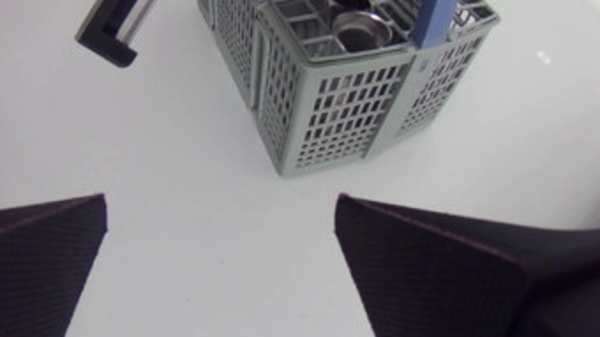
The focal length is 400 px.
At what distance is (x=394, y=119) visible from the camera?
25.4 cm

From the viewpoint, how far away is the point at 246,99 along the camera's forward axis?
0.30 meters

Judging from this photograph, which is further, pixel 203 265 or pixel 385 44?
pixel 203 265

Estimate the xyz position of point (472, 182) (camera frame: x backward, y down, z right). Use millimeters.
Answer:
(-307, 16, 140)

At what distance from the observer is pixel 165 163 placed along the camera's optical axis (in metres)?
0.28

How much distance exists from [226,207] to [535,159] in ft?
0.91

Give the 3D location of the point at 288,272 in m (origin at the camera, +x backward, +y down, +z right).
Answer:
(-0.253, 0.067, -0.006)

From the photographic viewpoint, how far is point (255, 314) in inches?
9.30

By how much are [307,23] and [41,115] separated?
9.12 inches

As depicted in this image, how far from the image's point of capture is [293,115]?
0.22m

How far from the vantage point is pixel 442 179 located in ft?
1.00

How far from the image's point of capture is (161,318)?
0.735ft

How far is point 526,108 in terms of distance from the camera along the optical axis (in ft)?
1.18

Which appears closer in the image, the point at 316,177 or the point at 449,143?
the point at 316,177

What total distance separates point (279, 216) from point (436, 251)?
0.21m

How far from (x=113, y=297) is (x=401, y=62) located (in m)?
0.22

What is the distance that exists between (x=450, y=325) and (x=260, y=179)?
22.6 centimetres

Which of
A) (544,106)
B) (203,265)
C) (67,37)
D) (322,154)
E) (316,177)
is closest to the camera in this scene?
(203,265)

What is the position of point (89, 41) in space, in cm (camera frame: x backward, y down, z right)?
(-11.1, -4.0, -6.7)

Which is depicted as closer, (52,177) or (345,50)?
(345,50)

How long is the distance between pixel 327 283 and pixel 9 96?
300mm

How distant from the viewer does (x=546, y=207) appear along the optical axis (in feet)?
1.00

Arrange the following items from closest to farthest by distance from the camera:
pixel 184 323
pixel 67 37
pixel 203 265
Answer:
pixel 184 323
pixel 203 265
pixel 67 37
